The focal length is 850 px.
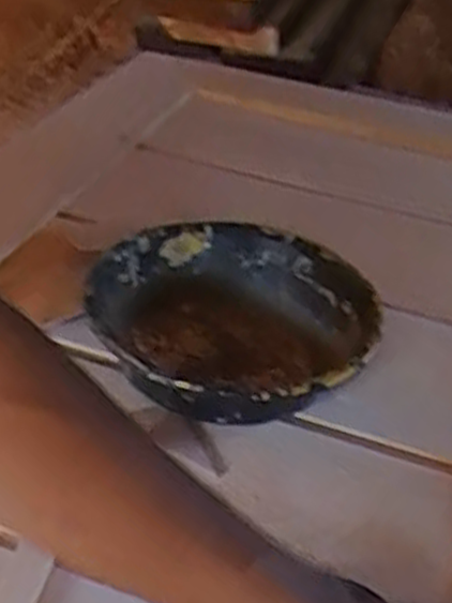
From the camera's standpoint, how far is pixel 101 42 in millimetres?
2289

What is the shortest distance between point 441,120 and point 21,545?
2.881 feet

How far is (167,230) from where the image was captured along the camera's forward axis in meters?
0.789

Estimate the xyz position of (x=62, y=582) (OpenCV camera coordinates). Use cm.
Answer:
(-10.6, 18.1, 52.7)

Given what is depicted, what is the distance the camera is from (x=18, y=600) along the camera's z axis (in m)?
0.518

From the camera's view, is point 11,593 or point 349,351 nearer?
point 11,593

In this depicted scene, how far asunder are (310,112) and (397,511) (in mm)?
677

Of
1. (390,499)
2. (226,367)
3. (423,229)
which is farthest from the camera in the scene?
(423,229)

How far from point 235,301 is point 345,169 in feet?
1.223

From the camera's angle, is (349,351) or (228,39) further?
(228,39)

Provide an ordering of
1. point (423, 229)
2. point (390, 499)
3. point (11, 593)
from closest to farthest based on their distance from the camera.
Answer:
point (11, 593)
point (390, 499)
point (423, 229)

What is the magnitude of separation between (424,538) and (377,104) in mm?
699

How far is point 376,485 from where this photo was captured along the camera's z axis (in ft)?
2.172

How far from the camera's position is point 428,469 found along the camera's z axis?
2.188ft

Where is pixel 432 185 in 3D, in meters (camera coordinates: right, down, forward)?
(0.255, -0.140, 1.089)

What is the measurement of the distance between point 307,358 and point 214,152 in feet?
1.766

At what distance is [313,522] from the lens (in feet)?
2.097

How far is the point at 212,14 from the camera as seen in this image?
187.0 cm

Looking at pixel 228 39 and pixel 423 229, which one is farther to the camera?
pixel 228 39

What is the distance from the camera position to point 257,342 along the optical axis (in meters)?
0.763

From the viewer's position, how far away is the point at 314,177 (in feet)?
3.556

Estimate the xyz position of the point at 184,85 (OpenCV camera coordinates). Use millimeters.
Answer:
(-64, -326, 1349)

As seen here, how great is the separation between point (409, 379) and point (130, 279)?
0.273m
